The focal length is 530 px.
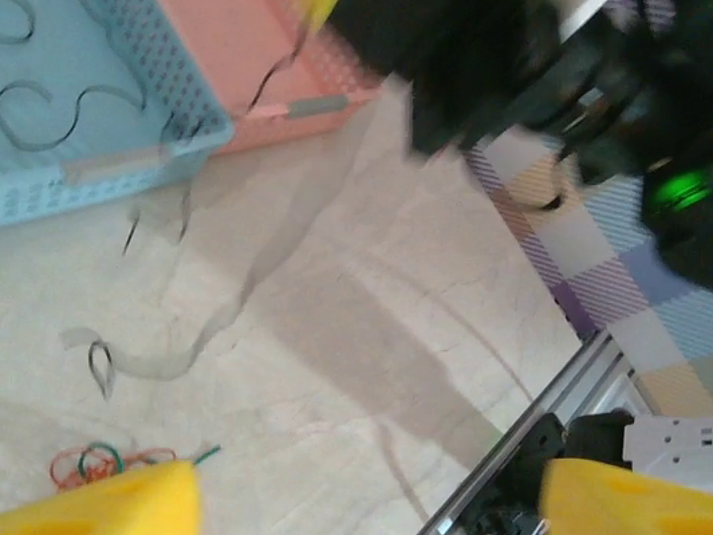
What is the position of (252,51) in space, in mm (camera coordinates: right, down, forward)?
(-119, -247, 615)

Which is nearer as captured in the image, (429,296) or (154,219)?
(154,219)

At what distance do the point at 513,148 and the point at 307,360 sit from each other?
47.8 centimetres

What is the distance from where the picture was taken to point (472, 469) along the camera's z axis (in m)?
0.54

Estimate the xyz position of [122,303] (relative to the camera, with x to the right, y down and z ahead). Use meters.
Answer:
(-0.188, 0.029, 0.425)

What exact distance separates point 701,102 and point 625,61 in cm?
4.6

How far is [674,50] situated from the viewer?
0.691ft

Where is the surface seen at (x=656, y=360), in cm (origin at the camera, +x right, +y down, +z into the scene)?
(43.1, 13.3, 73.8)

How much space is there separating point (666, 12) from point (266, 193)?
1.317 ft

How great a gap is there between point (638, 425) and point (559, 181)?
1.321 feet

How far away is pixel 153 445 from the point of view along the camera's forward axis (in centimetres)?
39.2

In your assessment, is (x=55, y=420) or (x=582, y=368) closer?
(x=55, y=420)

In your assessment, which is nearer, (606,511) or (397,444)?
(606,511)

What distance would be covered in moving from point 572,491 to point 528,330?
627mm

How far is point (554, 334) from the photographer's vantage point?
0.70 m

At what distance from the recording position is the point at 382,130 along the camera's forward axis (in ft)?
2.25

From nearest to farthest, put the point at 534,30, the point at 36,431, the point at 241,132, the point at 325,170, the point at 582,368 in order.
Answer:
the point at 534,30
the point at 36,431
the point at 241,132
the point at 325,170
the point at 582,368

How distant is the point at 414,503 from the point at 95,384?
29.9 centimetres

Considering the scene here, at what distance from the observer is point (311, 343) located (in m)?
0.50

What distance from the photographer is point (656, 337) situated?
72.7 cm

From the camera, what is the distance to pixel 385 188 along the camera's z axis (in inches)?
25.36

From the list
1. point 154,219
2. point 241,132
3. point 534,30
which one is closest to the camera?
point 534,30

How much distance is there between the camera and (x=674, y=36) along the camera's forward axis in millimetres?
207
